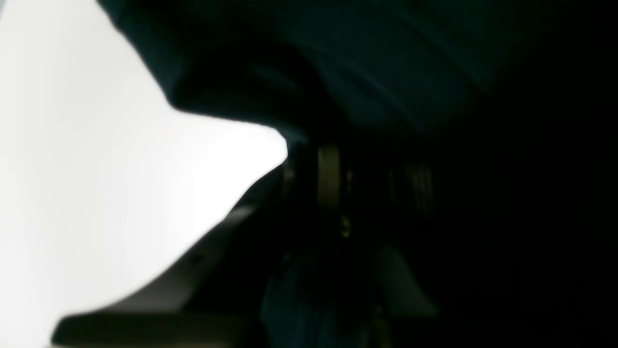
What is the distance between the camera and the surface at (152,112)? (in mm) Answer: 123 mm.
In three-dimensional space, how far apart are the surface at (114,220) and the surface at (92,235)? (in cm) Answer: 2.1 cm.
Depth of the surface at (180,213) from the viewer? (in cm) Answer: 12.6 cm.
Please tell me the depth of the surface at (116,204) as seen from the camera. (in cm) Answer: 13.7 cm.
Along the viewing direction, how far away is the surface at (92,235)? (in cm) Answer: 14.6 cm.
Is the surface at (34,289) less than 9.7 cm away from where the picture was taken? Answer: No.
